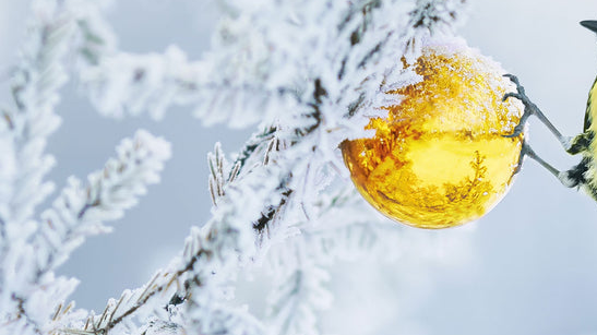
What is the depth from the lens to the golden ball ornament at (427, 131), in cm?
175.2
